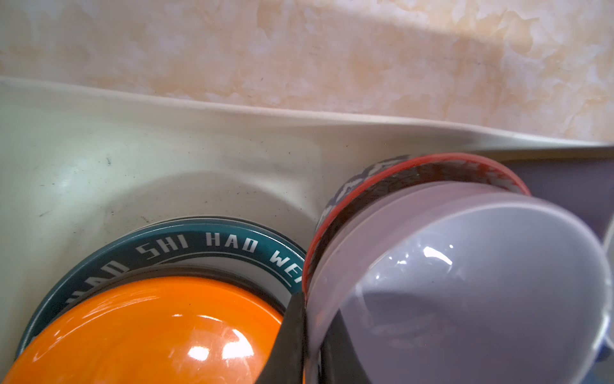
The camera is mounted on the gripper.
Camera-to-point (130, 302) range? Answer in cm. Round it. Roughly 10 cm from the viewpoint.
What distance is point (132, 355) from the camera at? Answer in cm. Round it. Roughly 12 cm.
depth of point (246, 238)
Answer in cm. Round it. Looks like 13 cm.
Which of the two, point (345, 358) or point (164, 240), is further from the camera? Farther: point (164, 240)
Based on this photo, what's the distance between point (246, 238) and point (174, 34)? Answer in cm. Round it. Straight line: 12 cm.
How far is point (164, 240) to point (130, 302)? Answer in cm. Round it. Somewhere around 3 cm.
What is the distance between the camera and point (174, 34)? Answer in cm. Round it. Maybe 13 cm.
